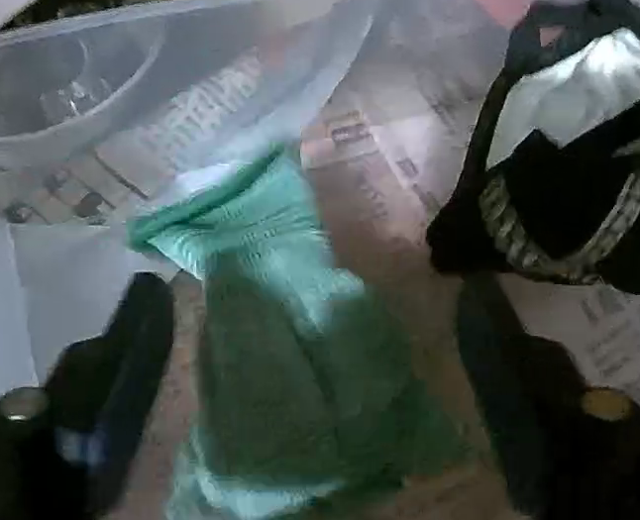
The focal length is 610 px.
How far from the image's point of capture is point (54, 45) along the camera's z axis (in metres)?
0.151

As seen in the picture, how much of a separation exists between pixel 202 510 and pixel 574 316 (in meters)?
0.139

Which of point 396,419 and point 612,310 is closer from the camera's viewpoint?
point 396,419

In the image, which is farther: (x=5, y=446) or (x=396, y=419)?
(x=396, y=419)

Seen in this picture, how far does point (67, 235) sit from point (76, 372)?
12.1 centimetres

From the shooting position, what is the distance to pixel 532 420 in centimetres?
8.0

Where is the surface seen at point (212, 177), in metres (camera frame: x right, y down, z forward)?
(-0.039, -0.029, 0.216)

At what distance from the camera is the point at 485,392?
9.9 centimetres

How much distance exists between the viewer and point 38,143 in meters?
0.184

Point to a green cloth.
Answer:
[297,335]

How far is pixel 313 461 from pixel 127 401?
0.071 meters

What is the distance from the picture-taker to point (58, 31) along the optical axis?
0.145m

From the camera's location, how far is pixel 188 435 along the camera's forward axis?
0.533 feet

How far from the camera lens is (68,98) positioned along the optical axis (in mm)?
179

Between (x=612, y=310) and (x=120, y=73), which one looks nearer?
(x=120, y=73)

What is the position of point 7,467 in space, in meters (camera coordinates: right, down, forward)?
(-0.040, 0.029, 0.069)

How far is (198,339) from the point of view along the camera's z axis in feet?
0.564

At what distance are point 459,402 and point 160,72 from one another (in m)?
0.144
